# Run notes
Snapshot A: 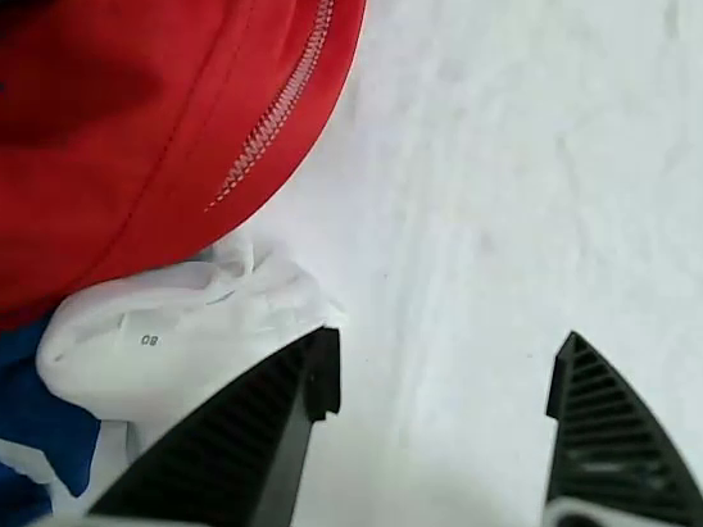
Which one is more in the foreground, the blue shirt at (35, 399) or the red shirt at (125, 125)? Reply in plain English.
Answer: The red shirt is the nearer one.
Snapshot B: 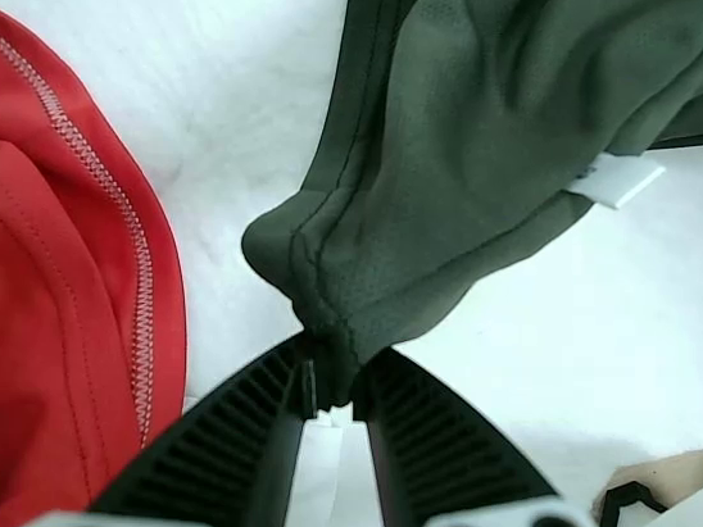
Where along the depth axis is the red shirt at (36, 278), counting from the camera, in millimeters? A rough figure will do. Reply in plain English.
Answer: Estimated at 191 mm.
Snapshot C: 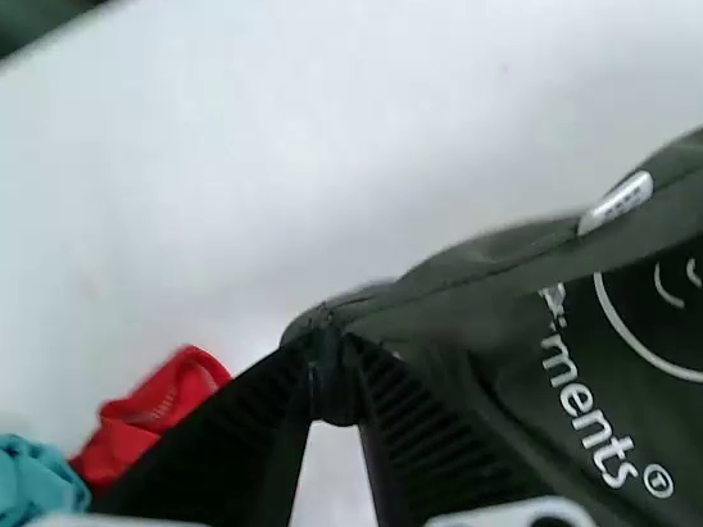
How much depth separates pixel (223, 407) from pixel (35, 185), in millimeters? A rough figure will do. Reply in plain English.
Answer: 264 mm.
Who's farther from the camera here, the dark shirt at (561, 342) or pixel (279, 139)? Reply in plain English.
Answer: I'd go with pixel (279, 139).
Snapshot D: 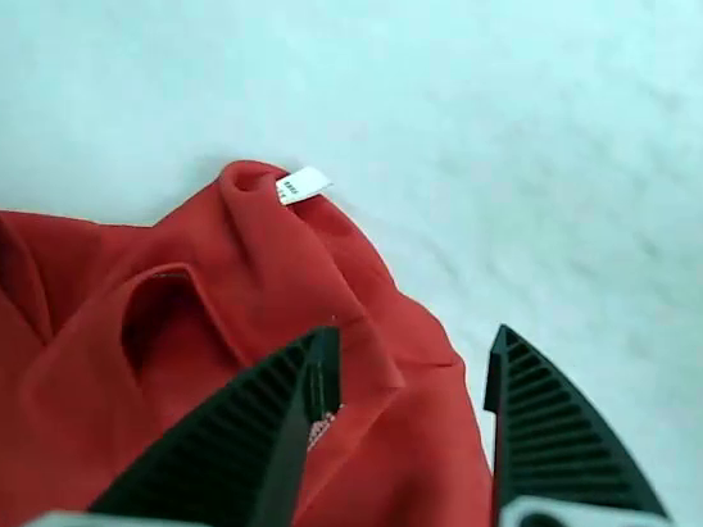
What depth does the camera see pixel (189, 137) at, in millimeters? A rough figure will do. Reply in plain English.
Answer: Estimated at 187 mm.
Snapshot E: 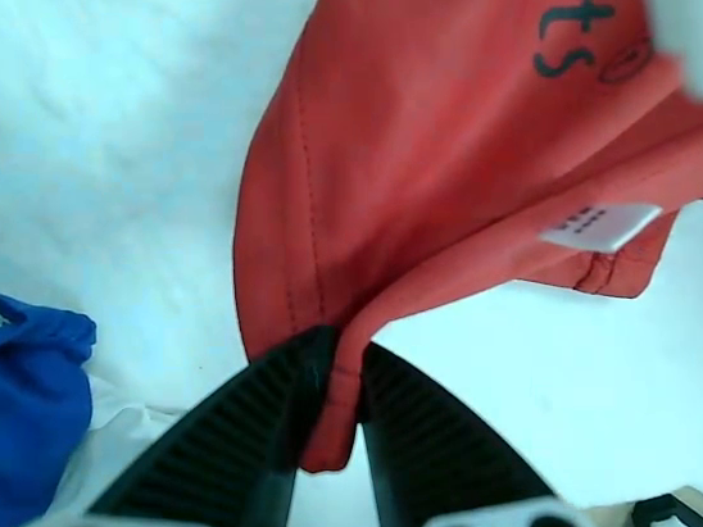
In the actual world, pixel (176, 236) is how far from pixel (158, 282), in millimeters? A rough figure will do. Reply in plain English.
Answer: I get 18 mm.
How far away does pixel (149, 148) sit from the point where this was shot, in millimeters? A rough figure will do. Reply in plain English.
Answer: Somewhere near 181 mm.
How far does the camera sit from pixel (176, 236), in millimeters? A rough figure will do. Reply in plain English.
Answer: I'd say 191 mm.
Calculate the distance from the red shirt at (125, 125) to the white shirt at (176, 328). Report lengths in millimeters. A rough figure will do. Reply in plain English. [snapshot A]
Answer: About 60 mm, straight-line.
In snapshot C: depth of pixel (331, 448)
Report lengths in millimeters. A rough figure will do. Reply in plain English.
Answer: Approximately 288 mm.
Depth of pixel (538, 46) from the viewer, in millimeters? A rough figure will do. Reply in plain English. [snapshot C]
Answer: About 285 mm from the camera.
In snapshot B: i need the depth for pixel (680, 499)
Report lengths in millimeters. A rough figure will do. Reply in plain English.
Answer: 259 mm, roughly.
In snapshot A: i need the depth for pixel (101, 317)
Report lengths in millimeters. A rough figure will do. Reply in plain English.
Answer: Roughly 158 mm.
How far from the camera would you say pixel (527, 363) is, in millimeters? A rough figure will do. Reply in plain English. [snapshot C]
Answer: Roughly 255 mm from the viewpoint.
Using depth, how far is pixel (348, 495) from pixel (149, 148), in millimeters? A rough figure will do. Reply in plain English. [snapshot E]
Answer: approx 149 mm
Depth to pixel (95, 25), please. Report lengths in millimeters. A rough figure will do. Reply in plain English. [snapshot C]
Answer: The depth is 371 mm.
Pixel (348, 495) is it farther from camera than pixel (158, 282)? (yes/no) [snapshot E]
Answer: yes
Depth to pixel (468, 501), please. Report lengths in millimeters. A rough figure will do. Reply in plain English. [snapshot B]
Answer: Somewhere near 83 mm.
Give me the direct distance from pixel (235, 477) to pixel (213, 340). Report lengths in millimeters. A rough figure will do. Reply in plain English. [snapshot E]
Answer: It's about 120 mm.
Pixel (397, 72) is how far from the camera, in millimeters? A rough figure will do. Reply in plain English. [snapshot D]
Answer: Around 174 mm.
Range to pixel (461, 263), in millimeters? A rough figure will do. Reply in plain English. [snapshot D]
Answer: Its depth is about 186 mm.
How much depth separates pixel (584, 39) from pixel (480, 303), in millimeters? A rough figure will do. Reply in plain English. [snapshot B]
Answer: Something like 57 mm.
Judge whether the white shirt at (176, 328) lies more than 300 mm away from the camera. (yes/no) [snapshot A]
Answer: no
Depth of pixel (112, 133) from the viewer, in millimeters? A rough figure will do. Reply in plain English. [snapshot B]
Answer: It's about 212 mm away.
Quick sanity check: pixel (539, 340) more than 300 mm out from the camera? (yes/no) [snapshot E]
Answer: no
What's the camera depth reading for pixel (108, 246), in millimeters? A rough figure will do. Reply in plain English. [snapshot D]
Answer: It's about 189 mm away.
